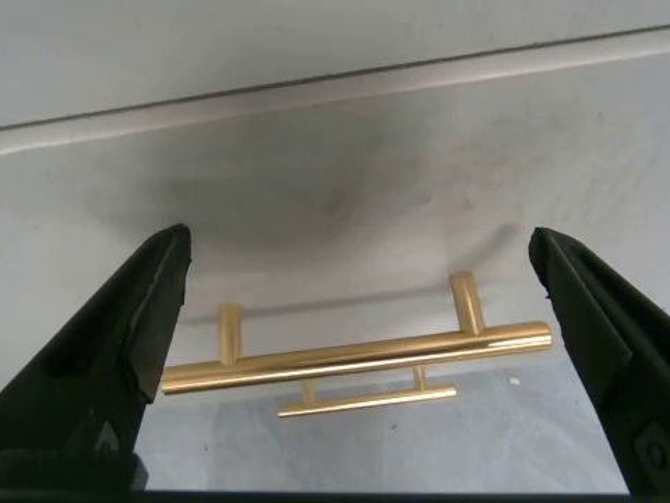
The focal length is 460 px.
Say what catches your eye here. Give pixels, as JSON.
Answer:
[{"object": "handle", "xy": [353, 359]}]

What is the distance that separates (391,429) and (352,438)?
5.2 cm

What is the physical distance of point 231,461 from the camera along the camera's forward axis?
0.605 metres

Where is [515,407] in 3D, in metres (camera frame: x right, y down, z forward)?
(0.232, 0.201, 0.592)

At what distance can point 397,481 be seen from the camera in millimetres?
573

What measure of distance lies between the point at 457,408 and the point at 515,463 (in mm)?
92

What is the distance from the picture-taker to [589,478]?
0.553m

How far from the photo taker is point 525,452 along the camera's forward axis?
57.1 centimetres

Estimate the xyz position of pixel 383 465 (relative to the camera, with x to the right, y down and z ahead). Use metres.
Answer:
(0.060, 0.273, 0.582)

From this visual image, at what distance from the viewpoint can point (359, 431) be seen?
602 millimetres

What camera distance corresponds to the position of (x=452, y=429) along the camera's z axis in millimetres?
589

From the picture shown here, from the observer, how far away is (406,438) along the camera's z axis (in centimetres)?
59.1

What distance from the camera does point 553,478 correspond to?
1.826 ft
